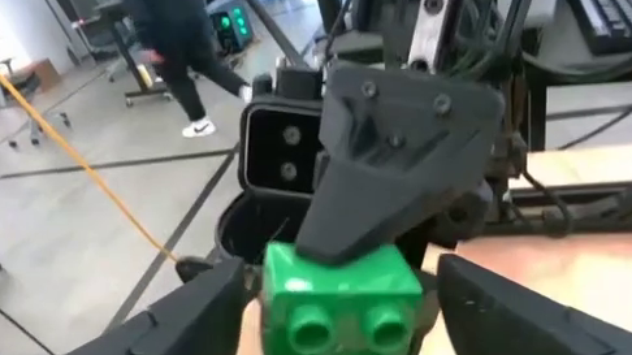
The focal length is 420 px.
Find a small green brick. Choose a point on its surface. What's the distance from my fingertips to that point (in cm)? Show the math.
Where the fingertips would meet: pixel (338, 269), depth ≈ 11.0 cm
Small green brick: pixel (342, 315), depth ≈ 9.0 cm
Ahead = object depth - fingertip depth = 9.0 - 11.0 = -2.0 cm
Right of the fingertips ≈ -0.1 cm
Down from the fingertips ≈ 0.6 cm
Distance = √(ahead² + right² + down²) = √((-2.0)² + (-0.1)² + 0.6²) = 2.1 cm
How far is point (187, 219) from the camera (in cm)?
232.8
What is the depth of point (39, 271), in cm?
235.6
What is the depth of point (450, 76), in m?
0.138
